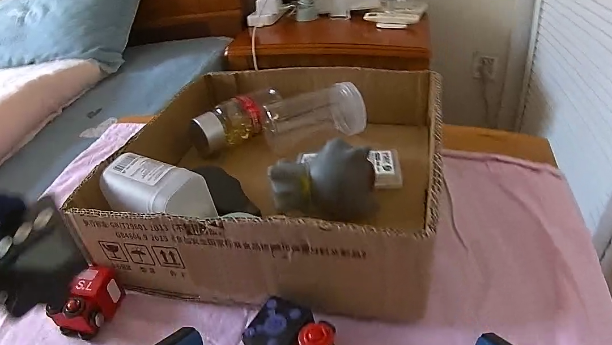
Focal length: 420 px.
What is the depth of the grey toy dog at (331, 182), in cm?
29.1
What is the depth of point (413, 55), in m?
0.84
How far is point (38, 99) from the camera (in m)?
0.69
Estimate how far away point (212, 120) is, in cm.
36.9
